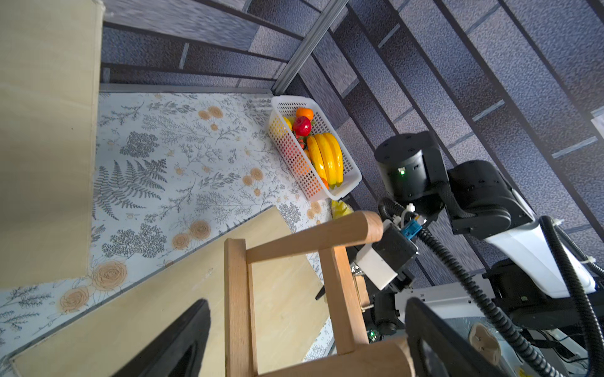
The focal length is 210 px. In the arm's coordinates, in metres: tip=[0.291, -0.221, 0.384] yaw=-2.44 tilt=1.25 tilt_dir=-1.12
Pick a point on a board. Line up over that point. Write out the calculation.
Board: pixel (93, 347)
Going straight down, the gripper lands at: (160, 356)
Error right in the image ≈ -0.083 m
Error up in the image ≈ 0.007 m
Image right, in the arm's axes = (cos(yaw), sin(yaw)) = (cos(-2.44), sin(-2.44)) = (-0.764, -0.645)
Image up, in the arm's axes = (-sin(yaw), cos(yaw)) = (0.645, -0.764)
Move = error right × image right + error up × image up = -0.083 × (-0.764, -0.645) + 0.007 × (0.645, -0.764) = (0.068, 0.048) m
Target = tip + move = (0.291, -0.221) + (0.068, 0.048) = (0.359, -0.173) m
Distance to move = √(0.068² + 0.048²) = 0.083 m
Lined up already (within 0.02 m)? 0.083 ≥ 0.02, so no
